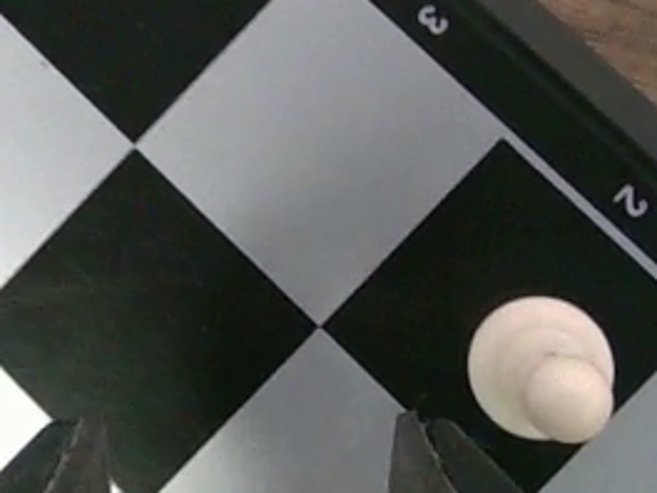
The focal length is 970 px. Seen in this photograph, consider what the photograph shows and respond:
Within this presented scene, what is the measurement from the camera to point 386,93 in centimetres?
11.7

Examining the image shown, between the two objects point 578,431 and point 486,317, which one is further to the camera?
point 486,317

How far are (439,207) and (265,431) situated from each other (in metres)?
0.034

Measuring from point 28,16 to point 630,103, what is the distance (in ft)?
0.244

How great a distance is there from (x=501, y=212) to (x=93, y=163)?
0.050 m

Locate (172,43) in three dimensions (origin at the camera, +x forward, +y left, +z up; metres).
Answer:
(0.117, 0.019, 0.025)

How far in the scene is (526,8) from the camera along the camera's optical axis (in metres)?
0.117

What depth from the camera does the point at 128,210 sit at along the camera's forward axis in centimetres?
11.9

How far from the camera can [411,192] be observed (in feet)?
0.387

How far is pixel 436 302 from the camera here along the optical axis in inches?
4.67

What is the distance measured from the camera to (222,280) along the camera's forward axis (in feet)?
0.390

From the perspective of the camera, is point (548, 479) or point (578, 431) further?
point (548, 479)

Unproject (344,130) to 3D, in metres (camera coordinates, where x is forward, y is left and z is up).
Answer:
(0.118, -0.002, 0.014)

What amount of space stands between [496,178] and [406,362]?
2.4 centimetres

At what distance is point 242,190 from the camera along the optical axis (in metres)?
0.118

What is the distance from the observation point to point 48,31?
0.117 meters

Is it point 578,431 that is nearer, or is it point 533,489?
point 578,431

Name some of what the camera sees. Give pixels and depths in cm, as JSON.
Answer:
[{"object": "edge pawn", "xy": [541, 367], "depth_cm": 9.9}]
